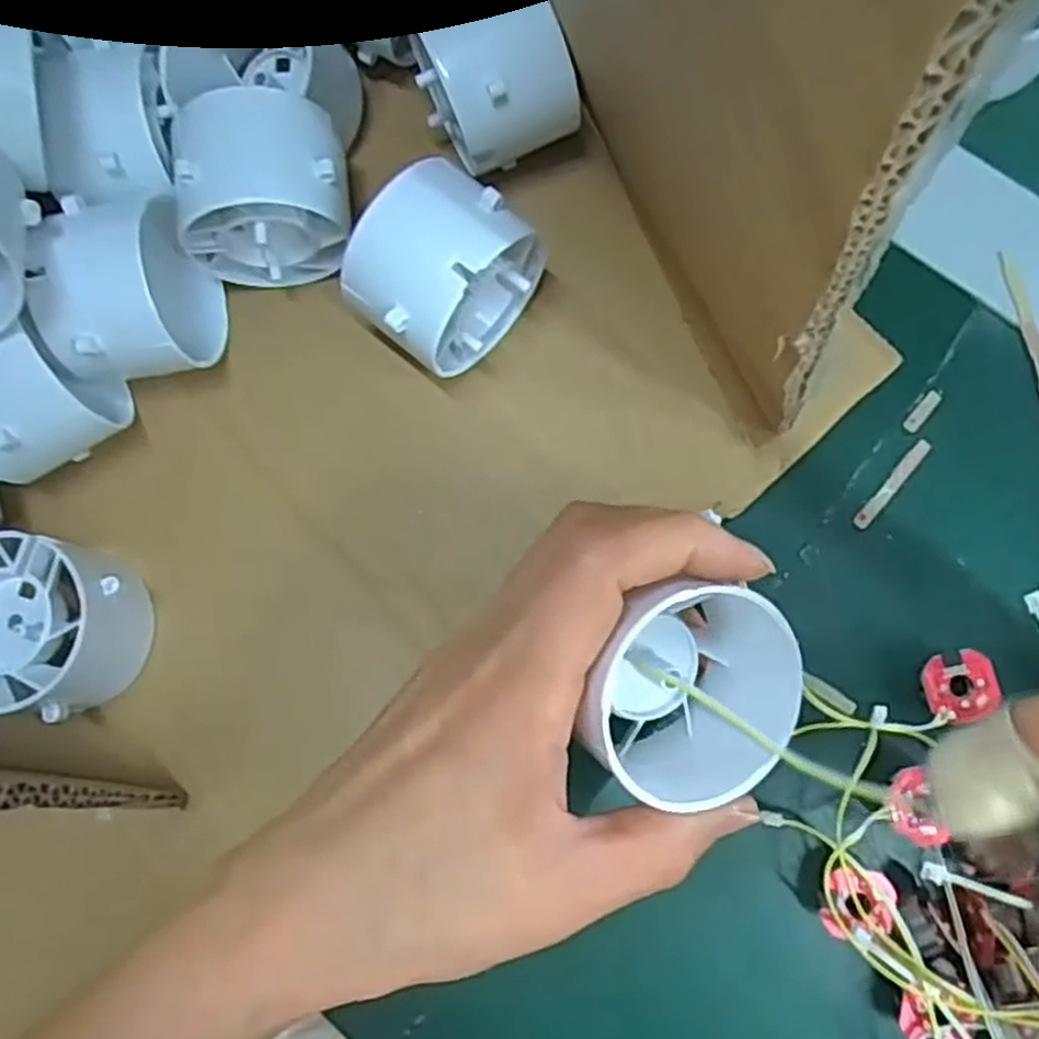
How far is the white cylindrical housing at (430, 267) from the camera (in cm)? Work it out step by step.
Endpoints: (369, 204), (514, 323)
Actual size ~ 5.4 cm
Size in pixels = sqrt((514 - 369)**2 + (323 - 204)**2) = 188 px
Focal length ~ 850 px
Depth = focal length * actual size / size in pixels = 850 * 5.4 / 188 = 24.4 cm
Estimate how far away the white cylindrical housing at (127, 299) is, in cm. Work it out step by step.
Endpoints: (25, 290), (225, 291)
Actual size ~ 5.9 cm
Size in pixels = sqrt((225 - 25)**2 + (291 - 290)**2) = 200 px
Depth = focal length * actual size / size in pixels = 850 * 5.9 / 200 = 25.1 cm
